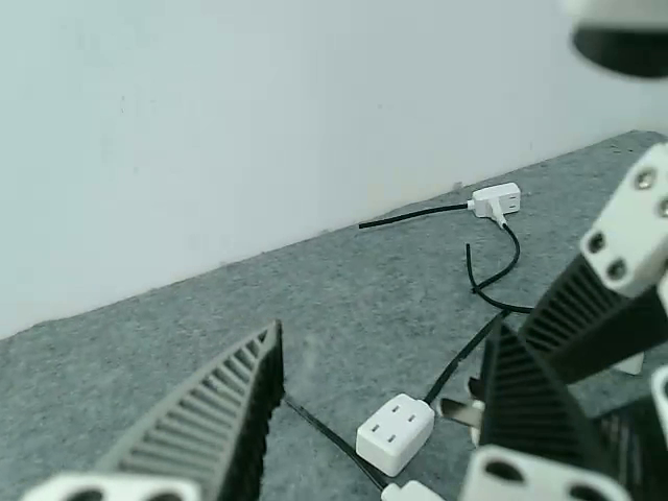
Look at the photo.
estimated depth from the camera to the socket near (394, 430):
283mm
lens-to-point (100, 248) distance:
463mm
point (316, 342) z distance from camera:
392mm
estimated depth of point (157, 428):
86mm
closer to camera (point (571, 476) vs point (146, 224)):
point (571, 476)
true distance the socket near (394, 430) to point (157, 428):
222mm
